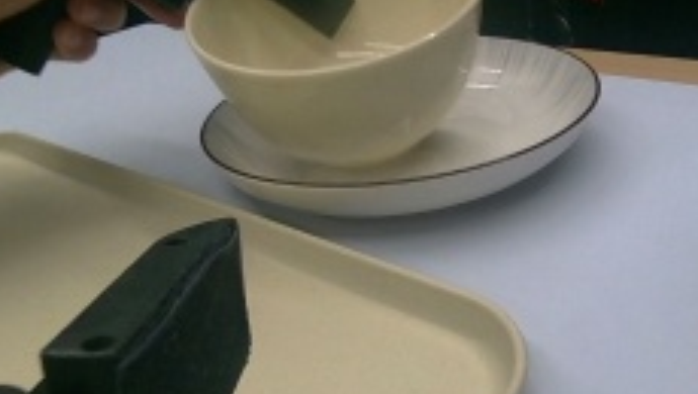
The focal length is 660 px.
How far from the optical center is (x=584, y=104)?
270 mm

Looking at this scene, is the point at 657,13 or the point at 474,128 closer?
the point at 474,128

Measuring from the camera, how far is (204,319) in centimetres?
8.2

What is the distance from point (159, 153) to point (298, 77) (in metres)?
0.16

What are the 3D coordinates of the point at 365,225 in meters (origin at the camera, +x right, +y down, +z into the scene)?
(0.007, 0.012, 0.262)

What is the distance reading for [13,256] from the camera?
28.9 centimetres

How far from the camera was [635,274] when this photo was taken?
208mm

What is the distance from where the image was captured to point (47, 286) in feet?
0.86

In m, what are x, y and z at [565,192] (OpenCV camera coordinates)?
(0.089, -0.002, 0.261)

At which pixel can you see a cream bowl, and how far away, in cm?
(347, 40), 31.8 cm

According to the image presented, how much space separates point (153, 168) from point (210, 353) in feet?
0.94

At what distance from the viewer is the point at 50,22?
0.28 m

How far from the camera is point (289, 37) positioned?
1.016ft

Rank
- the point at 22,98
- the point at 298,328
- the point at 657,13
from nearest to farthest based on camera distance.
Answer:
1. the point at 298,328
2. the point at 22,98
3. the point at 657,13

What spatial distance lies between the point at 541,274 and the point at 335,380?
0.261 ft

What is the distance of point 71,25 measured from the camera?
29.0cm

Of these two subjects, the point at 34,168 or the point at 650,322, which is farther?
the point at 34,168

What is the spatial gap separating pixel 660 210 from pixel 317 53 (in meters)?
0.17

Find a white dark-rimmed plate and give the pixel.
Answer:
(508, 125)
